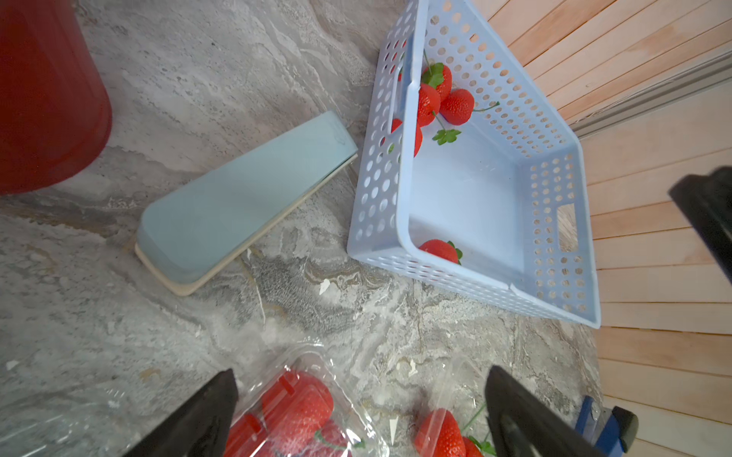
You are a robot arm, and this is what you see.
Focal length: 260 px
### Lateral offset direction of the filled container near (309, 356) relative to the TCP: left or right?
Left

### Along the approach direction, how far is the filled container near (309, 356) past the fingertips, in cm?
6.9 cm

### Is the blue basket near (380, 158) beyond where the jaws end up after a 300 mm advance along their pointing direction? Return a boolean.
False

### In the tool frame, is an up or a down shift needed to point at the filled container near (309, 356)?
Down

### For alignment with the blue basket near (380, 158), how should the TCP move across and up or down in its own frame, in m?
Right: 0.017 m and up: 0.045 m

